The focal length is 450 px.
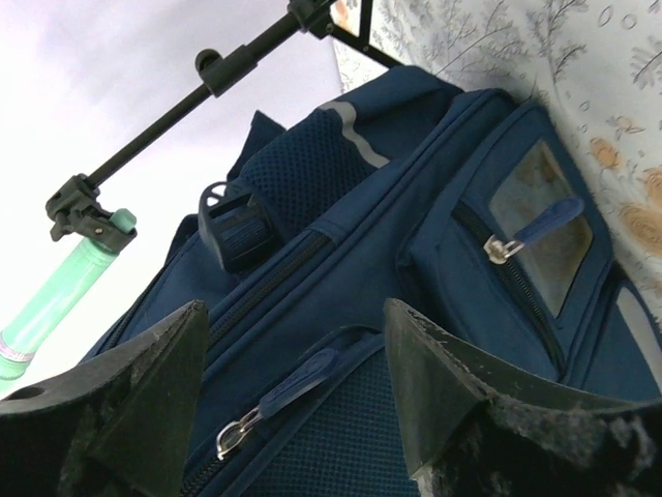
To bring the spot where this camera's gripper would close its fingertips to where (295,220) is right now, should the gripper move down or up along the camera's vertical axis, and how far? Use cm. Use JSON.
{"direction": "up", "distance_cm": 3.4}

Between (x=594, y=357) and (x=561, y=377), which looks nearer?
(x=561, y=377)

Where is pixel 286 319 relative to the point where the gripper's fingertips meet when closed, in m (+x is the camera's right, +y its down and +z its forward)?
(-0.007, 0.009, 0.033)

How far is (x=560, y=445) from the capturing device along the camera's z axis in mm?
51

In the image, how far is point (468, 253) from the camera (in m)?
0.212

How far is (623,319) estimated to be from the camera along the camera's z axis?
30.2 centimetres

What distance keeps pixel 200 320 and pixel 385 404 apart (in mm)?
79

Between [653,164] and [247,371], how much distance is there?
0.224m

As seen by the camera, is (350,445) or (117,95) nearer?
(350,445)

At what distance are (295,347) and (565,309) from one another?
16.7cm

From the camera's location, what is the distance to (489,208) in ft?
0.759

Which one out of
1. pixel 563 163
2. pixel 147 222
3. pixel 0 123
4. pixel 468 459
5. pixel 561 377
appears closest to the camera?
pixel 468 459

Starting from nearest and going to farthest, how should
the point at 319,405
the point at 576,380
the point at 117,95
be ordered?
the point at 319,405, the point at 576,380, the point at 117,95

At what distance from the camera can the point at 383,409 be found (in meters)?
0.166

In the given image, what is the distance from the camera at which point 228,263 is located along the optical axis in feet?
0.661

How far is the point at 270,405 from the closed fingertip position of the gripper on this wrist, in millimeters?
34

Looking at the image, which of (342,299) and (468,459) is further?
(342,299)

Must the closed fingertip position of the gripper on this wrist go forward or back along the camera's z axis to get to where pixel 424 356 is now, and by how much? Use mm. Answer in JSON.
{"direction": "back", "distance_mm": 49}

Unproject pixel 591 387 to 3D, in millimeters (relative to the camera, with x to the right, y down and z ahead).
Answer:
(149, 80, 266)

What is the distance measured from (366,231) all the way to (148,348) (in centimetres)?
12.7

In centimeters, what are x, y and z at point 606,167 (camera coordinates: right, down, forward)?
(15.8, -4.7, 26.9)

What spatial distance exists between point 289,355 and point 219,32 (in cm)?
37.2

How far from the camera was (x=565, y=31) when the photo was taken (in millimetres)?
229

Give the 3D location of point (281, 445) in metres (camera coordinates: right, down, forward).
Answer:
(-0.016, 0.064, 0.143)

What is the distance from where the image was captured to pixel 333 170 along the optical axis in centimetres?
24.1

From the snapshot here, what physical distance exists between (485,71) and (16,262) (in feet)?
1.762

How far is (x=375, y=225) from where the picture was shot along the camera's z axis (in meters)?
0.209
